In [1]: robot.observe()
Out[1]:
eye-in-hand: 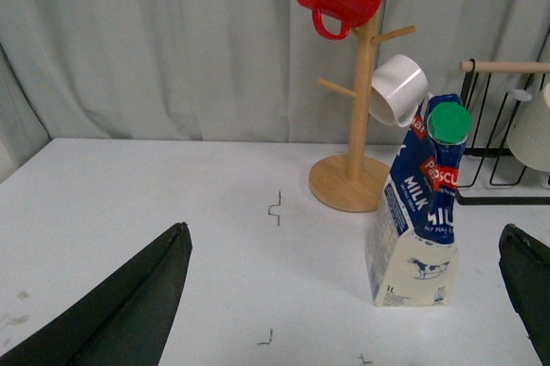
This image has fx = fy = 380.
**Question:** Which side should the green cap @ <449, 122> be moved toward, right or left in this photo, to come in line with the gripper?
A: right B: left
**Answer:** B

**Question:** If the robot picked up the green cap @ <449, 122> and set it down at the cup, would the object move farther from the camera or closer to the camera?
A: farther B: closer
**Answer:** A

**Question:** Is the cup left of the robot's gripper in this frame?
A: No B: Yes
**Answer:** A

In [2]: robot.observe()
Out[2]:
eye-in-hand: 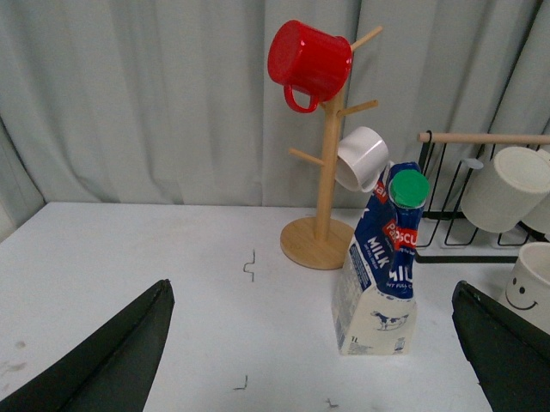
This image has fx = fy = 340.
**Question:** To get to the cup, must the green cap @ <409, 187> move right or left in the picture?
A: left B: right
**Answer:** A

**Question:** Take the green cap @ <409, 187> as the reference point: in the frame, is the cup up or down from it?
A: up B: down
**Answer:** A

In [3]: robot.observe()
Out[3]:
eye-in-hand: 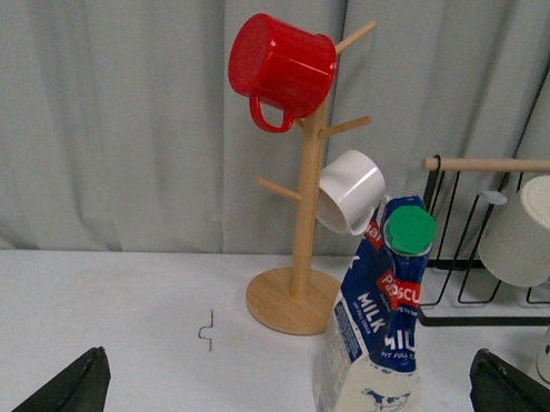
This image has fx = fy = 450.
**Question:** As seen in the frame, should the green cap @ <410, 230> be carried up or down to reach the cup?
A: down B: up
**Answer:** B

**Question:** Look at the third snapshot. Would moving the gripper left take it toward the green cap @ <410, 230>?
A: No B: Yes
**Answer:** A

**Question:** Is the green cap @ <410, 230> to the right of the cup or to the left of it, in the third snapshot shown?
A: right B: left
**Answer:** A

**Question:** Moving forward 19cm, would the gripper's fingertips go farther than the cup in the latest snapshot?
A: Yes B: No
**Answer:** B

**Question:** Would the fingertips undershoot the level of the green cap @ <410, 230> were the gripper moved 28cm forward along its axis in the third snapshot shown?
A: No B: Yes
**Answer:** A

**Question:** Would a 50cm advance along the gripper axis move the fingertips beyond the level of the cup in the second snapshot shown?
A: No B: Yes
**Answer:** B

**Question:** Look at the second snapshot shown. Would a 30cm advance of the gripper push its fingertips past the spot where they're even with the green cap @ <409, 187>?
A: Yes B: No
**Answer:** A

